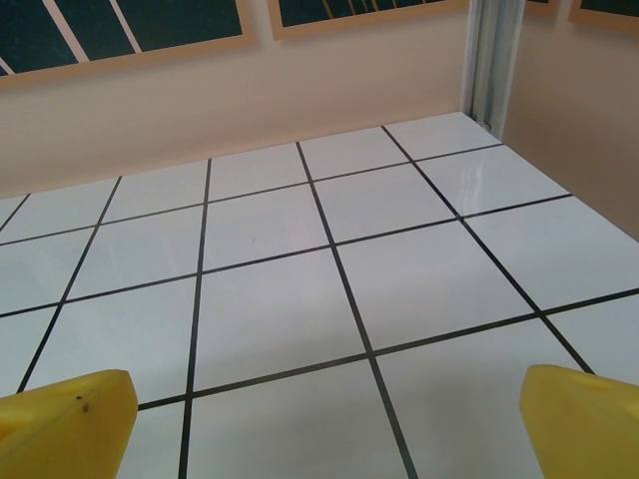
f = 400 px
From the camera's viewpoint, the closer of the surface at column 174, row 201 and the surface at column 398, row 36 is the surface at column 174, row 201.
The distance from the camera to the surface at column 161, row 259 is 0.306 metres.
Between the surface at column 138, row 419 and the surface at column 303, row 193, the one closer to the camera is the surface at column 138, row 419.
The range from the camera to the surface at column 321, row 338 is 0.229 metres.
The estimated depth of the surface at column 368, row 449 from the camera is 0.177 metres.
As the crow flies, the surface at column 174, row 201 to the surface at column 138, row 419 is 0.225 metres.
